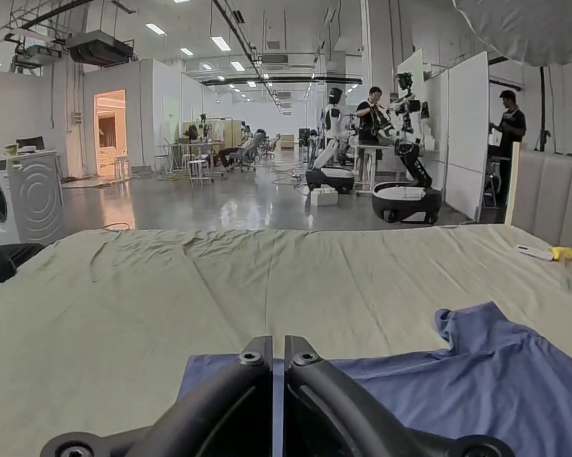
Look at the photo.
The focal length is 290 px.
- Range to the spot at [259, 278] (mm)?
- approximately 723 mm
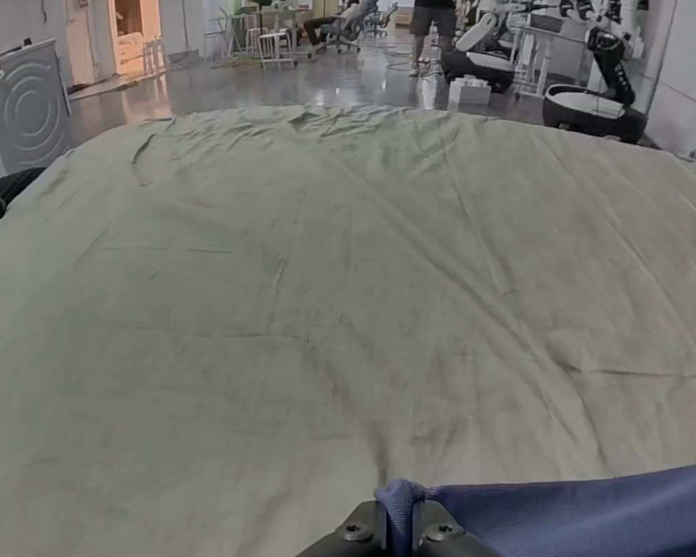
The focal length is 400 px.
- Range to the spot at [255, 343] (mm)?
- approximately 306 mm
